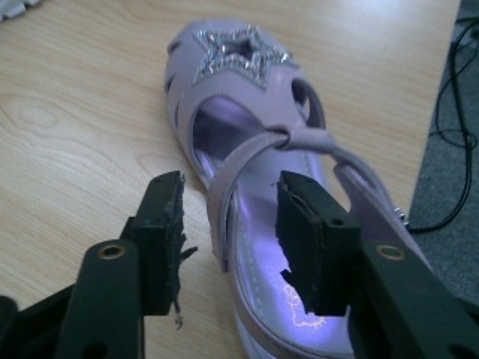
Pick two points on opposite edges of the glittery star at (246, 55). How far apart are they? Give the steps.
True span ≈ 3.7 cm
Edges: (206, 55), (291, 57)
Apparent span = √((291 − 206)² + (57 − 55)²) = 85 px
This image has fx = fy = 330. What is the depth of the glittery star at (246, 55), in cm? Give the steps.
Distance from the camera = focal length × true span ÷ apparent span = 330 × 3.7 ÷ 85 = 14.4 cm
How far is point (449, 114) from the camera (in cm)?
90.7
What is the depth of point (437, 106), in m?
0.917
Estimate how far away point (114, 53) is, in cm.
20.7
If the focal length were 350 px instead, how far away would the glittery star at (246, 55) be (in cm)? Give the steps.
Distance from the camera = focal length × true span ÷ apparent span = 350 × 3.7 ÷ 85 = 15.2 cm
